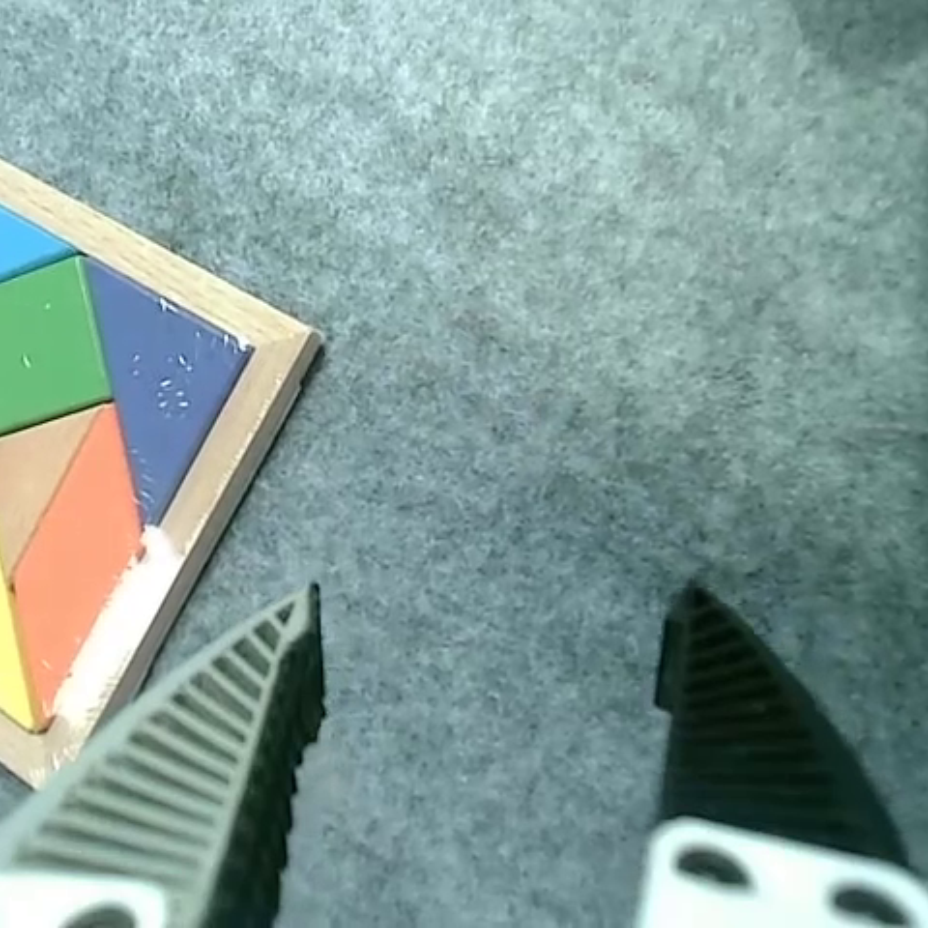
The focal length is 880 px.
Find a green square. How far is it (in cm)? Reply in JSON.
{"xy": [29, 337], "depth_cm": 22.0}
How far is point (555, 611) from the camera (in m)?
0.19
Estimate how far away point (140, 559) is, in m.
0.21
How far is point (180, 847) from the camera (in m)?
0.08
